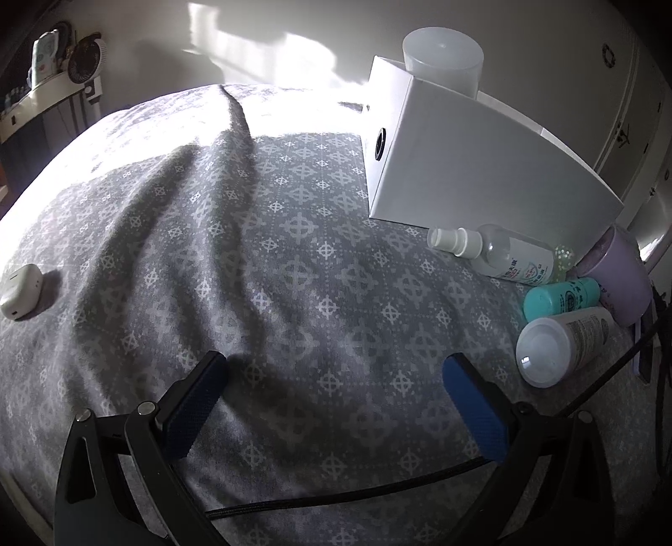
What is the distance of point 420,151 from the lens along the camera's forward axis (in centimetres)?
15.8

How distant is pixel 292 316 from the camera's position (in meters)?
0.14

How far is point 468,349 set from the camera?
0.474 ft

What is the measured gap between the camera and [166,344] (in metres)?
0.11

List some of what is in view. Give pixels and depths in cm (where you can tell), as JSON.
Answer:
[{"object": "frosted cup", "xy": [441, 59]}, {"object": "patterned bedspread", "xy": [252, 252], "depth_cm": 16.3}, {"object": "white bottle", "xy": [559, 345]}, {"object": "teal bottle", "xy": [563, 296]}, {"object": "small white case", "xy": [21, 290]}, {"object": "lilac cup", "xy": [622, 277]}]

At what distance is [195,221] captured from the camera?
17.2 cm

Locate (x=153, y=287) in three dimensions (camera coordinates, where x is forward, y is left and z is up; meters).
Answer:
(0.130, 0.108, -0.007)

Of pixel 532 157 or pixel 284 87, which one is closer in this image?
pixel 532 157

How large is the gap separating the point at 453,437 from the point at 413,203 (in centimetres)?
16.9

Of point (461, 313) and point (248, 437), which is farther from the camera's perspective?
point (461, 313)

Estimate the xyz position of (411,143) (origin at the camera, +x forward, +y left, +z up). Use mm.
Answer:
(154, -55, 90)

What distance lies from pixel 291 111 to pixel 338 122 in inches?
3.02

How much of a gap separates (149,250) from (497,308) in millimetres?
256

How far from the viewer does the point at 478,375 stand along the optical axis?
0.09m

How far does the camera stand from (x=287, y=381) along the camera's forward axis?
0.12 metres

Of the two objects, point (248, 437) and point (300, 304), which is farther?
point (300, 304)

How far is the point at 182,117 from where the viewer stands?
0.31 m

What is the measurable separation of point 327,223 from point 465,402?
0.15m
